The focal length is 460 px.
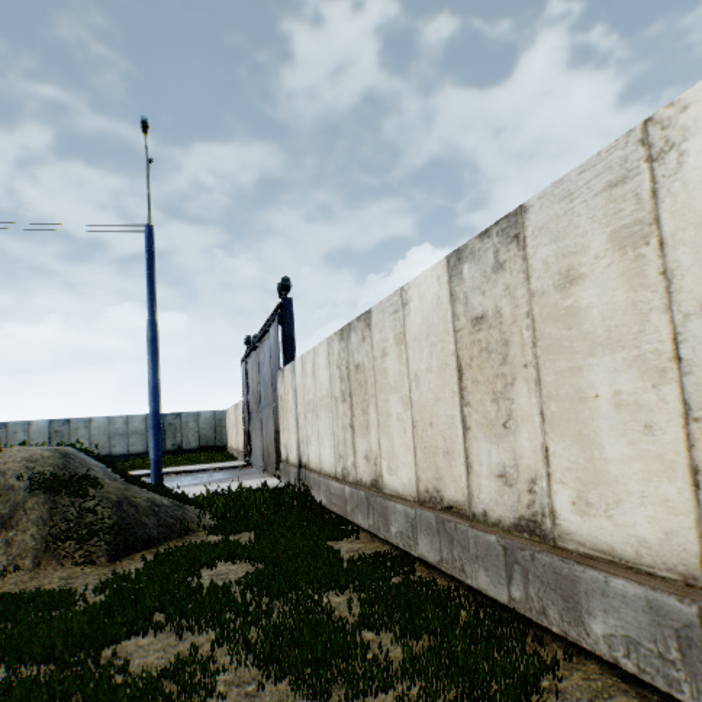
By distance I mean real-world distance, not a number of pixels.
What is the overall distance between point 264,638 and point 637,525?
10.5 ft

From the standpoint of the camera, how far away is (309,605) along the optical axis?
473 centimetres

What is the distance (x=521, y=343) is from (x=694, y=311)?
152 centimetres

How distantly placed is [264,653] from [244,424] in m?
22.4

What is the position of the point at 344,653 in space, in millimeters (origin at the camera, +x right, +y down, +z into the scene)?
(-52, 2486, 3660)

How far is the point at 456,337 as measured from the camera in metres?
5.14

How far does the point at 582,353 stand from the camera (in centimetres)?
348

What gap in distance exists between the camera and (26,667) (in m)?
4.10

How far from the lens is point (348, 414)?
8.63 m

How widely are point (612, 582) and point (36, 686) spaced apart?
178 inches

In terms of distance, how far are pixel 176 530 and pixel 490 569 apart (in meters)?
6.43

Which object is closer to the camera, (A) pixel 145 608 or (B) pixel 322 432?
(A) pixel 145 608

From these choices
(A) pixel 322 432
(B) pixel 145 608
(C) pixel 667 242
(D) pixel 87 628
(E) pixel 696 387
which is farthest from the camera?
(A) pixel 322 432

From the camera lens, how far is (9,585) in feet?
20.9

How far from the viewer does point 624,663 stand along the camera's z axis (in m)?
3.04

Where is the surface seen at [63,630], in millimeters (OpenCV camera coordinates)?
(-2912, 2839, 4627)

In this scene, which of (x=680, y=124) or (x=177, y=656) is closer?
(x=680, y=124)

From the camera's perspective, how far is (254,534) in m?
8.14

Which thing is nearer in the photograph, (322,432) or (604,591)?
(604,591)

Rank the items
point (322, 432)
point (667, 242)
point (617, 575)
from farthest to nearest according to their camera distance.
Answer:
point (322, 432) > point (617, 575) > point (667, 242)

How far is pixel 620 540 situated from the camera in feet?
10.3

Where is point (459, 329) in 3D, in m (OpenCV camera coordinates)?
(1.19, -0.22, 5.09)

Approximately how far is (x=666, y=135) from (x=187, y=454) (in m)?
34.9
